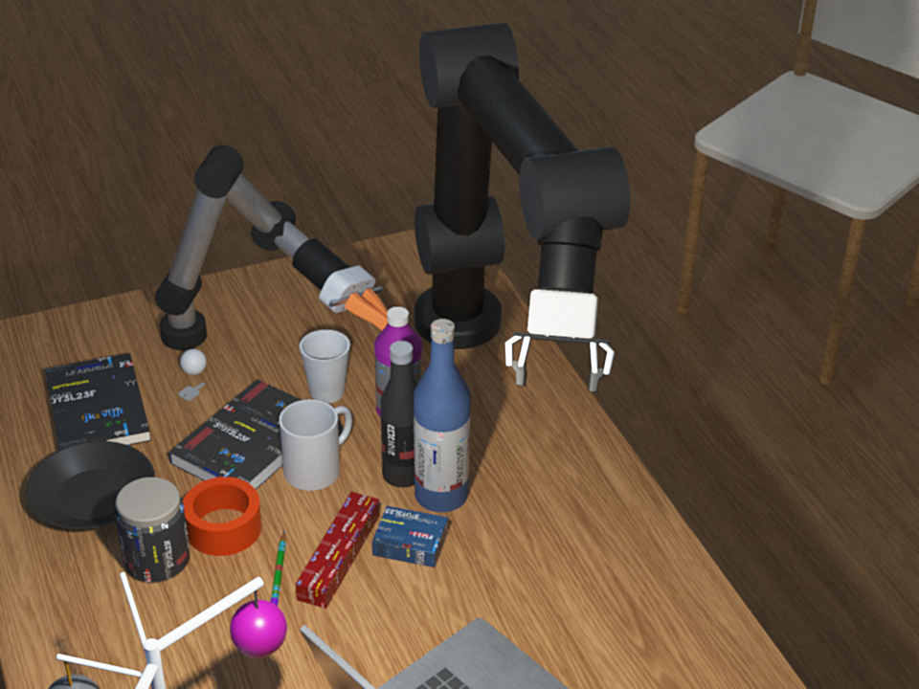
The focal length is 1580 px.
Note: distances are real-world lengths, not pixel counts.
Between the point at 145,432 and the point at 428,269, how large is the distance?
0.49 m

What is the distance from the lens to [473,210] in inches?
92.57

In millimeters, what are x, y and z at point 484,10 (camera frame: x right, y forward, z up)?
(77, 4809, 1019)

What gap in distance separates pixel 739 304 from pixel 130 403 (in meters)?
1.75

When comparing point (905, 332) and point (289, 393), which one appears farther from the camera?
point (905, 332)

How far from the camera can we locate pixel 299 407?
2238 millimetres

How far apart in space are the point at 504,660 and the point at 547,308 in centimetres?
44.9

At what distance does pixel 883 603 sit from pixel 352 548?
49.94 inches

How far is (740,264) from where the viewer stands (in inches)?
149.09

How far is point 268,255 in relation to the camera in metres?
3.79

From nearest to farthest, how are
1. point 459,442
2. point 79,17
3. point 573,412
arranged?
point 459,442, point 573,412, point 79,17

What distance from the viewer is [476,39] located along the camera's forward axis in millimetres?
2168

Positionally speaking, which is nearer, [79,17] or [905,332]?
[905,332]

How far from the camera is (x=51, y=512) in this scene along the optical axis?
7.153 feet

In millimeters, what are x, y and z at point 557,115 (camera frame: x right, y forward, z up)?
(269, 4324, 628)

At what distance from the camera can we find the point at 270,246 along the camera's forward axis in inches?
96.81

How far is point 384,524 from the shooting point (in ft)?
7.04

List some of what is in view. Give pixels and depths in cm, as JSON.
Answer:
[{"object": "mug", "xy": [312, 443], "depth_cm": 218.2}]
